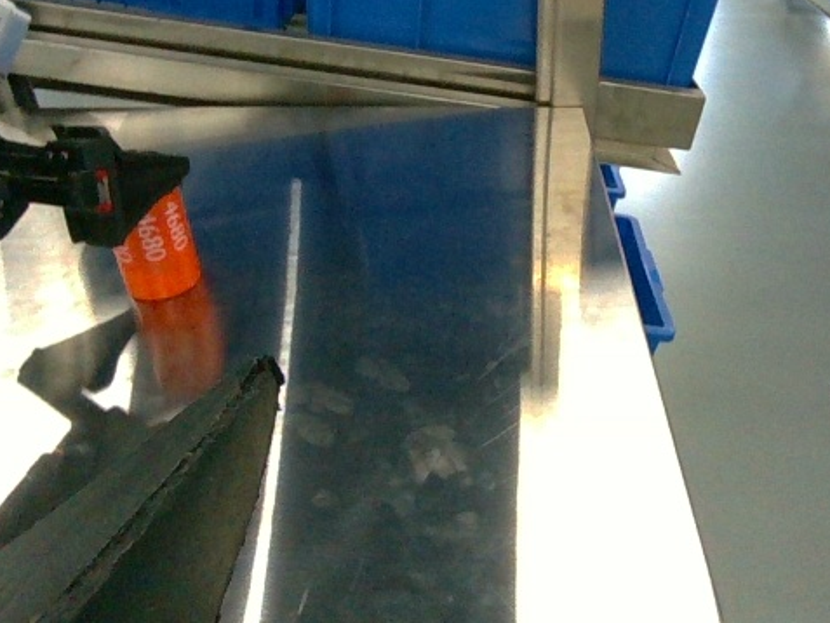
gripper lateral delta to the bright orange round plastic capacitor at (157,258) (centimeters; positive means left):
22.3
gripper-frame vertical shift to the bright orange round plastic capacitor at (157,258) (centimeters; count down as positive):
16.7
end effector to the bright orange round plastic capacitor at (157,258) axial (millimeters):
284
